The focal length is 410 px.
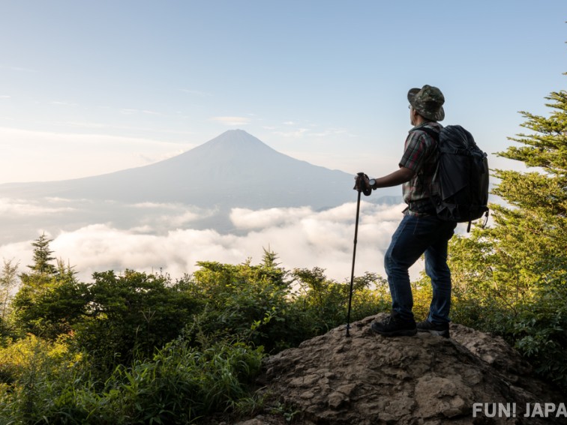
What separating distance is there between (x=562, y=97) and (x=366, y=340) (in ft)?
70.7

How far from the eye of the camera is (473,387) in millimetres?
3086

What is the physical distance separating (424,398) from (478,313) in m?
2.92

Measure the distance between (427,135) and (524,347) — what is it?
7.60ft

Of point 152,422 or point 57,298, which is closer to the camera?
point 152,422

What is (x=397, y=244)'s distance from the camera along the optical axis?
3.45 m

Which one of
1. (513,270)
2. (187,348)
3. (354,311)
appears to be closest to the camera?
(187,348)

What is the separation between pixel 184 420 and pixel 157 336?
1967mm

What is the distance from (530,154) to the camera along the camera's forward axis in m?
21.8

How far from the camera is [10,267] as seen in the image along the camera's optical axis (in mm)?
43510

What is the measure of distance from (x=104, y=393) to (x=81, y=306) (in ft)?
8.23

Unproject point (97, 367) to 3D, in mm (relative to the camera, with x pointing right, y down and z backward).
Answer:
(-2082, 1741, -4490)

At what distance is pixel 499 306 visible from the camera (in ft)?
17.7

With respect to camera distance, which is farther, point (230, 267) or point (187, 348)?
point (230, 267)

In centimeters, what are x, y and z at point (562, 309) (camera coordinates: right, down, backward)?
(267, 94, -399)

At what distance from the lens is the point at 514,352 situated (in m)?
4.06

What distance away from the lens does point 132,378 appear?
3.11 metres

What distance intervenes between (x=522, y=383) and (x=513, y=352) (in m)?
0.40

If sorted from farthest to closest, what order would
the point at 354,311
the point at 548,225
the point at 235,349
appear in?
the point at 548,225
the point at 354,311
the point at 235,349

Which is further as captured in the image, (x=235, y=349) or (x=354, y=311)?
(x=354, y=311)

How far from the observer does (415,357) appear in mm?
3374

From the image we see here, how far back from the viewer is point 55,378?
3.66 meters

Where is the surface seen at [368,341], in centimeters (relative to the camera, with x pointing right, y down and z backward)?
(76, 115, -365)
